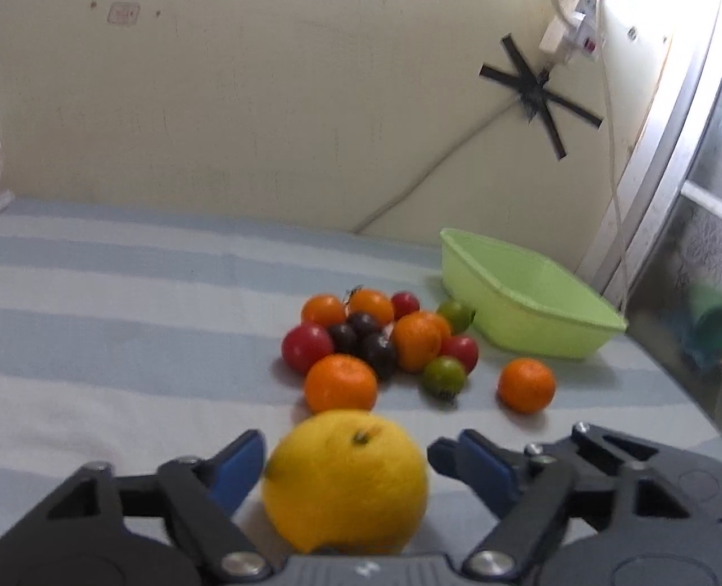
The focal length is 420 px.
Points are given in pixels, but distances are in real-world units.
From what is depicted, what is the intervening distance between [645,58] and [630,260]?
14.64 inches

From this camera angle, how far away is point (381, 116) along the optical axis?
0.476 m

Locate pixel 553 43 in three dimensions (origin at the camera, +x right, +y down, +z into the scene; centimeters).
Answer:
(24.6, -33.4, 43.7)

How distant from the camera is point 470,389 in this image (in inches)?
11.44

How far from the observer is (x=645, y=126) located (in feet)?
1.877

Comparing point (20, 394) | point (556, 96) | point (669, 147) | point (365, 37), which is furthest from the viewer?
point (669, 147)

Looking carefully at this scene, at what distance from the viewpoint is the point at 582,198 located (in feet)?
2.063

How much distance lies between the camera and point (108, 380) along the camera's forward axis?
197 mm

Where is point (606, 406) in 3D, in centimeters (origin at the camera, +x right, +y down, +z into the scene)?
(22.5, 9.9, 32.7)

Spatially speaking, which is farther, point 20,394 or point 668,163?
point 668,163

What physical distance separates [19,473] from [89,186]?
15.05 inches

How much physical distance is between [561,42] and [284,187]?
404 millimetres

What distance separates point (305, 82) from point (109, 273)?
0.966ft

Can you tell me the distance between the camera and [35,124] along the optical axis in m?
0.343

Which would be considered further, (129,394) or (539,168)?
(539,168)

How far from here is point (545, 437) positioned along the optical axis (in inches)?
10.39

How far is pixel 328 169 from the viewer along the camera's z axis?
1.624ft

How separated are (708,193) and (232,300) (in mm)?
719

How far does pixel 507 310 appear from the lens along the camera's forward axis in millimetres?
331

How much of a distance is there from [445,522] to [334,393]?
87mm

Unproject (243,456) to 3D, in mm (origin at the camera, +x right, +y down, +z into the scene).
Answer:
(-37, 50, 120)

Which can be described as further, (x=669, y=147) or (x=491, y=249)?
(x=669, y=147)

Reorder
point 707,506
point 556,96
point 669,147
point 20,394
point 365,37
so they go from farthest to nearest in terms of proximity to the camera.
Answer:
point 669,147 → point 556,96 → point 365,37 → point 20,394 → point 707,506
